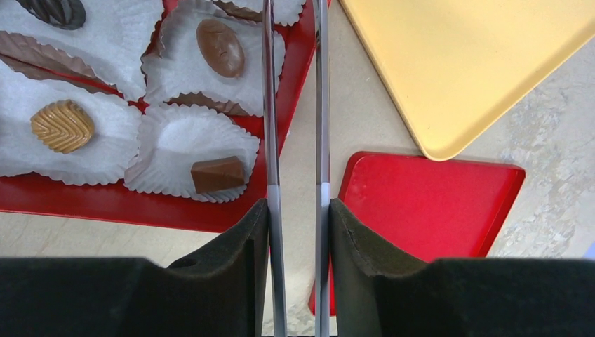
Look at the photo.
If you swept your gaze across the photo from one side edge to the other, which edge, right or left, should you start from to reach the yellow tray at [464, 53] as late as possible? left
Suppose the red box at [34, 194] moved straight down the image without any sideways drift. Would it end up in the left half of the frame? yes
